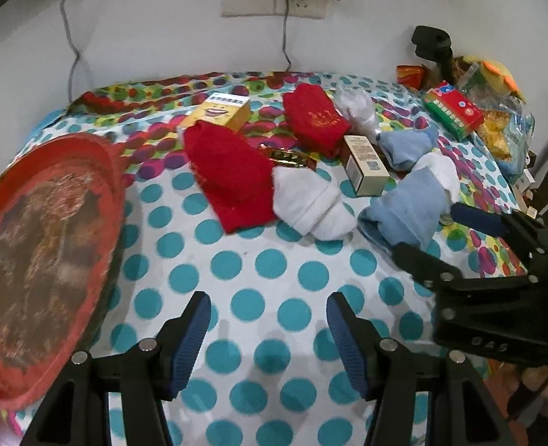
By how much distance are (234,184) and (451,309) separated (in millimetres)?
168

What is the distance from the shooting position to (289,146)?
266 millimetres

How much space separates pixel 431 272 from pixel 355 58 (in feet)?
1.433

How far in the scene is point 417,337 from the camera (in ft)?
0.507

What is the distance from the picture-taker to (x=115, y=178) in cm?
17.8

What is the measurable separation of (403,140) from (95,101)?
1.470ft

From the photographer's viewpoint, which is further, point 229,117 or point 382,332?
point 229,117

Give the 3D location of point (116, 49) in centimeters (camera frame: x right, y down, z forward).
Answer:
(-25.6, -28.9, 26.9)

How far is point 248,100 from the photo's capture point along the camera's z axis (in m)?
0.268

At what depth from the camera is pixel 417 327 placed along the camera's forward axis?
15.9 cm

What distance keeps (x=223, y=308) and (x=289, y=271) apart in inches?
2.21

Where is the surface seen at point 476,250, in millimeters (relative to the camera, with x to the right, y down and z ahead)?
(221, 28, 201)

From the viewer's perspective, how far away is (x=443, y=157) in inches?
8.30

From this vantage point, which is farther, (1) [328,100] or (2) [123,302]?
(1) [328,100]

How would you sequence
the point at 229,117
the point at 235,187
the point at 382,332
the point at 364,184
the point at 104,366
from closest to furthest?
the point at 104,366
the point at 382,332
the point at 235,187
the point at 364,184
the point at 229,117

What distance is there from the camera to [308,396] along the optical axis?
0.132 meters

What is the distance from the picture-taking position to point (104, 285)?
13.0 cm

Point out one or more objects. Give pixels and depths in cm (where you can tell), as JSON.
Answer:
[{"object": "polka-dot tablecloth", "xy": [256, 266], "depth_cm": 18.4}, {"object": "red tray", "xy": [37, 254]}]
